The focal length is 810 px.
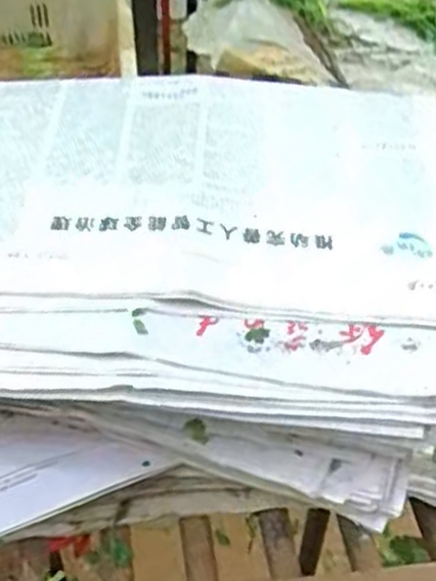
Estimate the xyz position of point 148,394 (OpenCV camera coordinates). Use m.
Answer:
(-0.042, 0.063, 0.482)

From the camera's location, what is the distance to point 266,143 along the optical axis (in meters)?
0.65

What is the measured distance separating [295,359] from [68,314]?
146 mm

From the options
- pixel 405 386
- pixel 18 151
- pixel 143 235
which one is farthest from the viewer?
pixel 18 151

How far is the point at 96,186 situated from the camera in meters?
0.60

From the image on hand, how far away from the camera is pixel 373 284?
1.820 ft

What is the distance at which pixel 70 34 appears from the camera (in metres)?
1.41

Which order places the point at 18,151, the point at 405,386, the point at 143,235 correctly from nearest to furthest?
the point at 405,386
the point at 143,235
the point at 18,151

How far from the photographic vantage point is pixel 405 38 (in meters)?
1.40

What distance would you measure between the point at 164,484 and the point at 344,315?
0.17 meters

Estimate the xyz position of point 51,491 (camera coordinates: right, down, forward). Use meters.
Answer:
(-0.111, 0.133, 0.521)

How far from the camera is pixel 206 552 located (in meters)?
0.56

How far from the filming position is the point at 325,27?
4.686ft

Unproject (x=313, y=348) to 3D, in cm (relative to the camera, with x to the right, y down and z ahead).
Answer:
(6.1, 3.7, 51.3)

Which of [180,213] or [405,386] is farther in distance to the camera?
[180,213]

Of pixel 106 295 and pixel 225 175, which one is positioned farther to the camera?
pixel 225 175

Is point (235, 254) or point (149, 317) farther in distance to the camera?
point (235, 254)

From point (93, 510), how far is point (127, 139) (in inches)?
11.23

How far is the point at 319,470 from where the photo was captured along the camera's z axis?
0.51 m

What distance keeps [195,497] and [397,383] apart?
175 mm

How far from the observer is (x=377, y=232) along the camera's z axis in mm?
594

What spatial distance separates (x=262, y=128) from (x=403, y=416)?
281 mm

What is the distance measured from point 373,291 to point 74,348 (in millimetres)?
204
